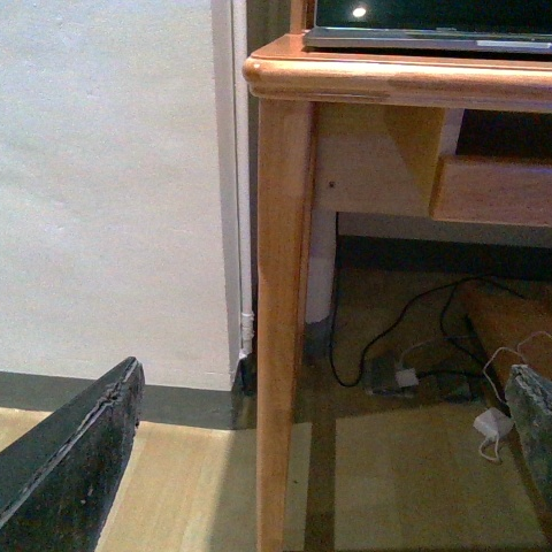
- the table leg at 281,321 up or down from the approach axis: down
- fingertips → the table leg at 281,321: 33.5cm
